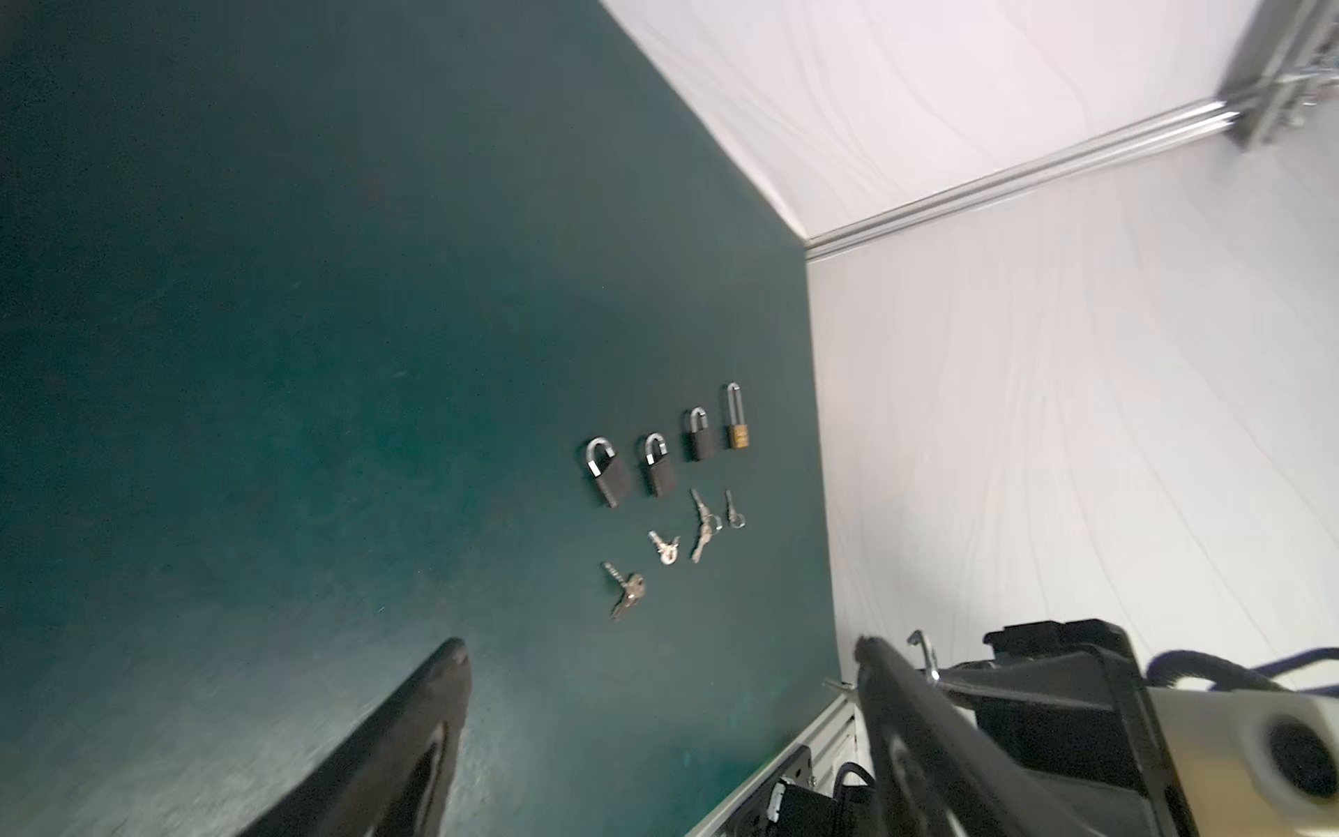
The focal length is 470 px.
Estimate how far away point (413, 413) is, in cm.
26.8
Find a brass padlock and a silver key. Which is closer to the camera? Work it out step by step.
Brass padlock: pixel (732, 388), depth ≈ 56.6 cm
Silver key: pixel (634, 585), depth ≈ 39.1 cm
Depths: 39.1 < 56.6
Closer to the camera: silver key
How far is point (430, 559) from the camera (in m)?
0.265
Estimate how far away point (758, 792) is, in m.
0.498
